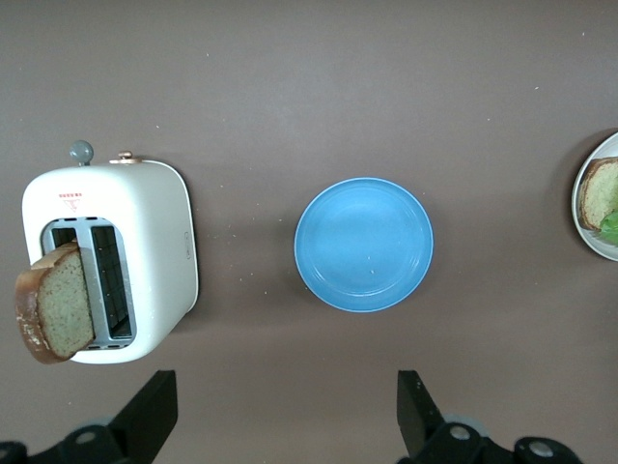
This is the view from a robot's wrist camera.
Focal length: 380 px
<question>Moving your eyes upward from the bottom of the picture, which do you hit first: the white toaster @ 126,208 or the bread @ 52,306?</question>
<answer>the bread</answer>
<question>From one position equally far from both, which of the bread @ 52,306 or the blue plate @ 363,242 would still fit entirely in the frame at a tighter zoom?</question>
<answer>the bread</answer>
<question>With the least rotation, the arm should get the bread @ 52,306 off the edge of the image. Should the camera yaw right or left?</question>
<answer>right</answer>
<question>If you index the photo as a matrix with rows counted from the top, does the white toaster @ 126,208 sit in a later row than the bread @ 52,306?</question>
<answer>no</answer>
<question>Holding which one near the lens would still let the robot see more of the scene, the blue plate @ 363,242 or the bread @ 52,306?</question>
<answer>the bread</answer>
